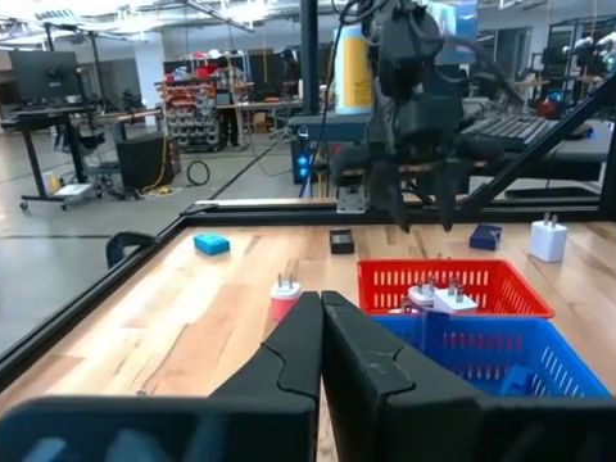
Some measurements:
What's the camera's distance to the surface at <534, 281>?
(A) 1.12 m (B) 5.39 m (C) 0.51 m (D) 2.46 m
(C) 0.51 m
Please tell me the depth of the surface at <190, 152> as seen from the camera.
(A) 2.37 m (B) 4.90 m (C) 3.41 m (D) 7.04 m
(B) 4.90 m
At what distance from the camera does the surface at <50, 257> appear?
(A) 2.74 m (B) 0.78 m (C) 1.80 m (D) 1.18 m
(A) 2.74 m
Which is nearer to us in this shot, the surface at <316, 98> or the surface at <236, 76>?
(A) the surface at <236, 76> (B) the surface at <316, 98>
(B) the surface at <316, 98>
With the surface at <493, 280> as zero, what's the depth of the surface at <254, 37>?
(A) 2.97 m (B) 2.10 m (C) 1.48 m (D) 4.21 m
(D) 4.21 m
